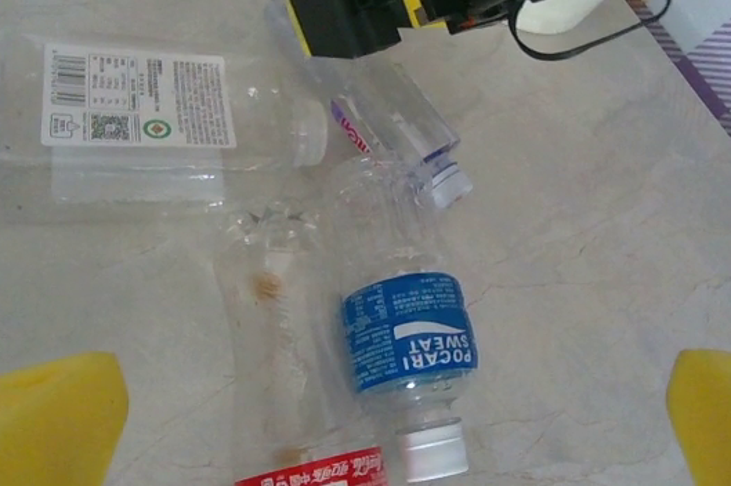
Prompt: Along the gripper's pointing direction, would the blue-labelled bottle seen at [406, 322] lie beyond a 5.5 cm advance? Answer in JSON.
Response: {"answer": true}

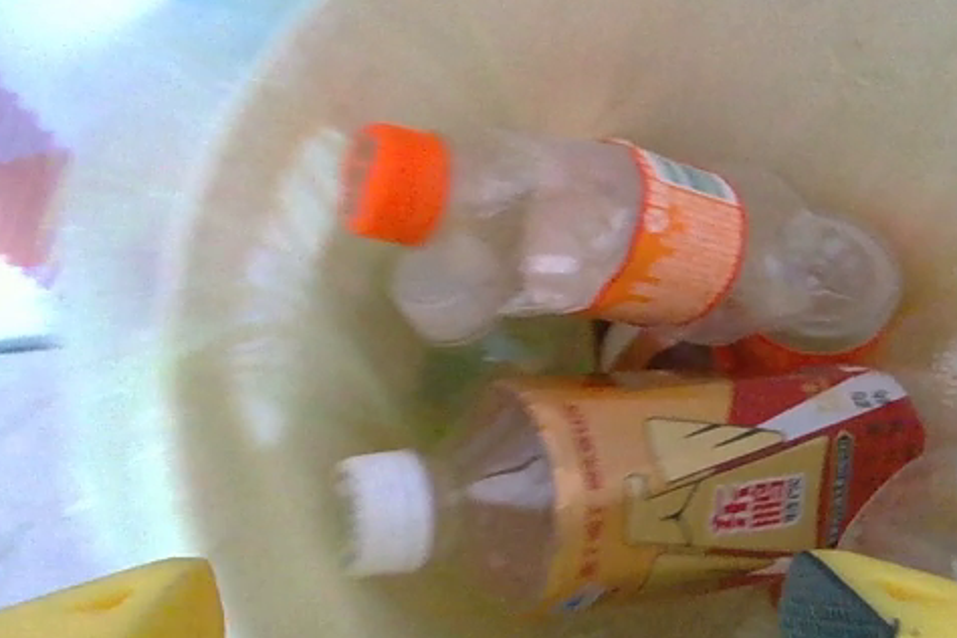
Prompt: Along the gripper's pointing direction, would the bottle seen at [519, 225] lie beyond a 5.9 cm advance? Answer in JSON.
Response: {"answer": true}

